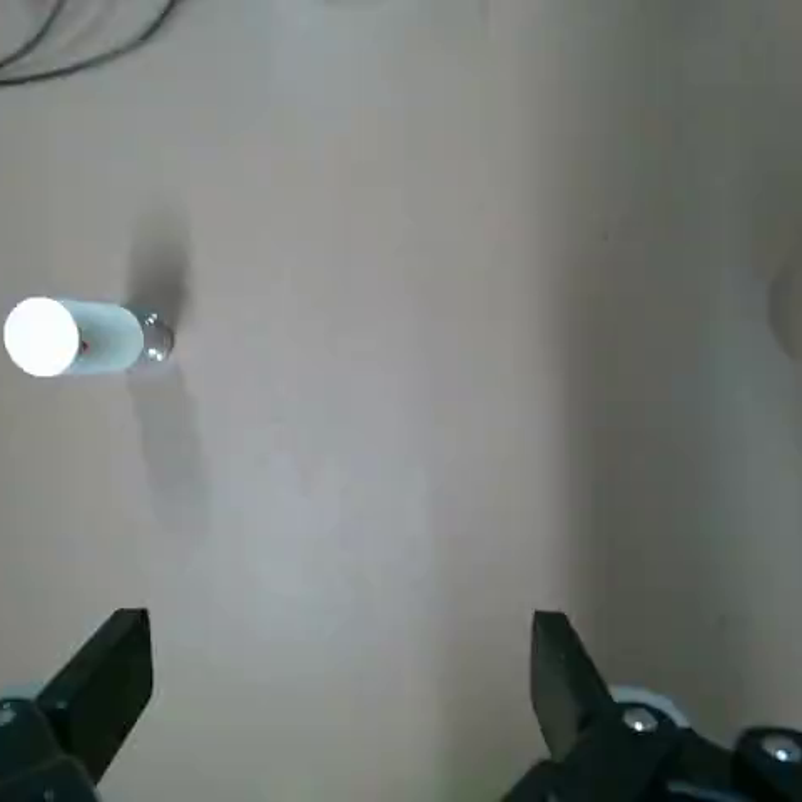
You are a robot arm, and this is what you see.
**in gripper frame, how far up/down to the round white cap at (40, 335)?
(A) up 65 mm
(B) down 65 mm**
A

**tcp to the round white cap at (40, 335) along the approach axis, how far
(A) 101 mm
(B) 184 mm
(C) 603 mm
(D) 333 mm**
D

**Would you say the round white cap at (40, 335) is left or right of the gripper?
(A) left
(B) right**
A

